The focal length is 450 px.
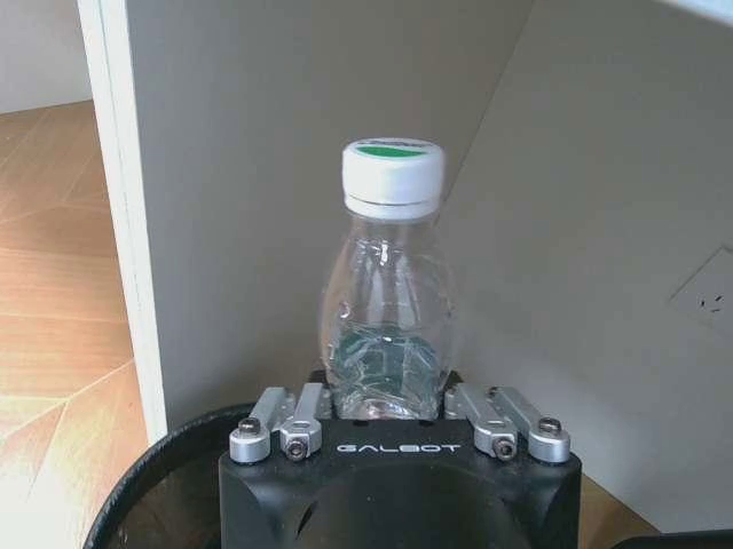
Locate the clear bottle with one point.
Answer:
[387,310]

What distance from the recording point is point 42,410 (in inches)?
25.59
